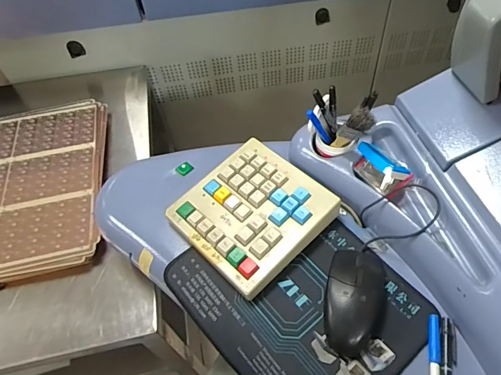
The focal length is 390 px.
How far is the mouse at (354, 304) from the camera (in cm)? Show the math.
Edges: (354, 249), (354, 359)
Physical size ≈ 11.9 cm
Apparent size = 359 - 249 = 110 px
Distance from the camera = focal length × physical size / apparent size = 390 × 11.9 / 110 = 42.2 cm
